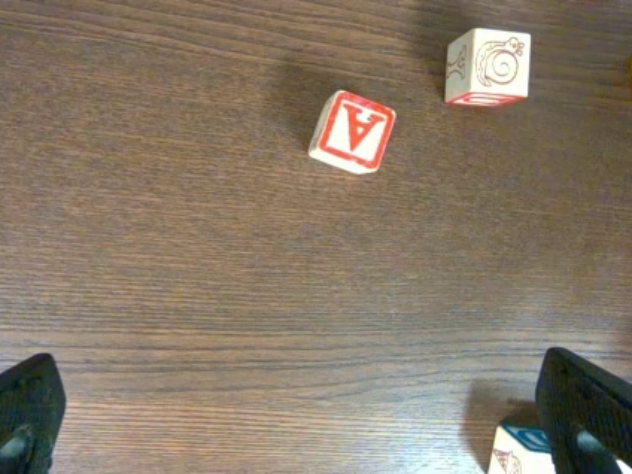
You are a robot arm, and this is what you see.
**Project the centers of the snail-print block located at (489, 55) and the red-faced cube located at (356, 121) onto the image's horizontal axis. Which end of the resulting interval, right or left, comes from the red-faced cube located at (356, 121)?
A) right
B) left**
B

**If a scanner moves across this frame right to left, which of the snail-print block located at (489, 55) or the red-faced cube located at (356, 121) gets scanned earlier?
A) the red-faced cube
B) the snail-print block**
B

